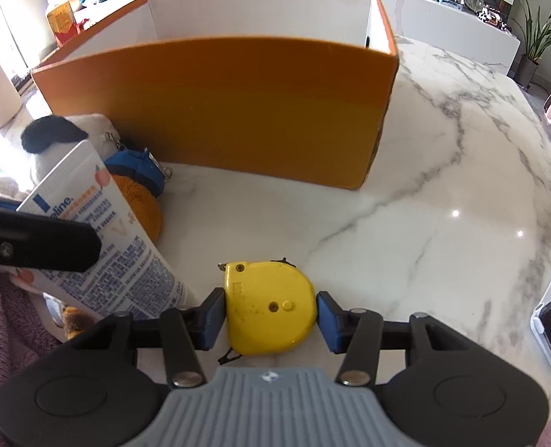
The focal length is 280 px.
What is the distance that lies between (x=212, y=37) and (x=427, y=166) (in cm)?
20.6

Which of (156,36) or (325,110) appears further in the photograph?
(156,36)

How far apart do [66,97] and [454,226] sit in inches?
13.61

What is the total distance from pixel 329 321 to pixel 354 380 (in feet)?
0.17

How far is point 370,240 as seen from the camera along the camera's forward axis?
19.5cm

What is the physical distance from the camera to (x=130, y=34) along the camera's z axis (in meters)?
0.27

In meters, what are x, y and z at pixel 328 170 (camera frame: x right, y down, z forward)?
(0.038, -0.038, 0.202)

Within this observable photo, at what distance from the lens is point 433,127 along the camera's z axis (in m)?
0.26

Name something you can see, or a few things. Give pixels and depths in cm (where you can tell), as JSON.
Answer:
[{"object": "yellow tape measure", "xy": [269, 307], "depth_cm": 13.0}, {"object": "stand", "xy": [539, 324]}]

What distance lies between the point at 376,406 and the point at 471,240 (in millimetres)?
201

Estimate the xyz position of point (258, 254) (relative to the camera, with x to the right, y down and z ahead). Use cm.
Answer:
(-1.2, 2.1, 19.2)

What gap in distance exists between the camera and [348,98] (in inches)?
5.67

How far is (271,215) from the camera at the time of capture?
0.21m

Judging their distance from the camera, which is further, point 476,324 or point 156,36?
point 156,36

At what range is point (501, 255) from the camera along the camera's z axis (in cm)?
18.3

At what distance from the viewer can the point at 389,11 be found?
3.711 ft

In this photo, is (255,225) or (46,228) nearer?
(46,228)

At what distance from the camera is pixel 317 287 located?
179 millimetres
